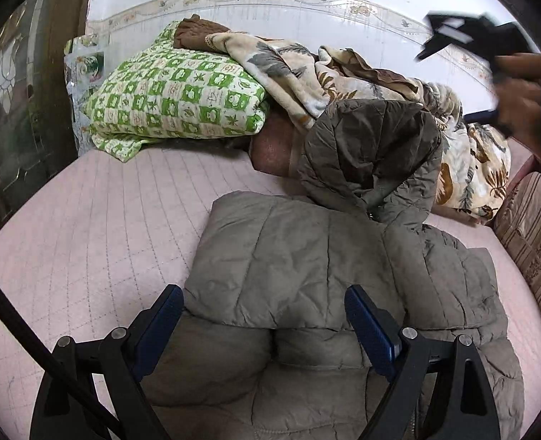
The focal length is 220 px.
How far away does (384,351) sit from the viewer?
0.207 ft

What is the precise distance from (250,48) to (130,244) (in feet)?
1.455

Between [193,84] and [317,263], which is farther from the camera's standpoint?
[193,84]

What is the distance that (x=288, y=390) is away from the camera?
13.4 cm

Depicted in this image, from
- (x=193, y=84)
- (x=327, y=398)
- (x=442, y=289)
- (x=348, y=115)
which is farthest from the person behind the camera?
(x=193, y=84)

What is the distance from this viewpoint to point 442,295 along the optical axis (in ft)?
0.588

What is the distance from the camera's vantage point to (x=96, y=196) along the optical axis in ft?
1.085

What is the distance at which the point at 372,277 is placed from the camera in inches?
7.32

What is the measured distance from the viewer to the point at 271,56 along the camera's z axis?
369mm

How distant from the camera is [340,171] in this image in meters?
0.370

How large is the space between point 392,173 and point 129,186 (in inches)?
20.47

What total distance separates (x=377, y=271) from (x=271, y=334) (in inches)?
4.51

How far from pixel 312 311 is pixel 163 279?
17.6 centimetres

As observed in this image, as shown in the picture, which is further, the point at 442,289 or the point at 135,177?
the point at 135,177

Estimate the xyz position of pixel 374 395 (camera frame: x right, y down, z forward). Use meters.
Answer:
(0.093, 0.154, 0.132)

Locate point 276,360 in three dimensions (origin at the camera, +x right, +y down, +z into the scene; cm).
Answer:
(0.5, 11.5, 15.4)

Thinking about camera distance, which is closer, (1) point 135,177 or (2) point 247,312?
(2) point 247,312

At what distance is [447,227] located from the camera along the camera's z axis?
1.437ft

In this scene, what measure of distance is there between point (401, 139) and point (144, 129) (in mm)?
541

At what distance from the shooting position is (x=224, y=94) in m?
0.361

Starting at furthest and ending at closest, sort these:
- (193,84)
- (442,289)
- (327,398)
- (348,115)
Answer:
(193,84) > (348,115) > (442,289) > (327,398)

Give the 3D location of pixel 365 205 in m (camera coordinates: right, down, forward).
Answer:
(0.184, -0.029, 0.401)

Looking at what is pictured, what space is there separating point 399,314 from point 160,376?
0.690 ft
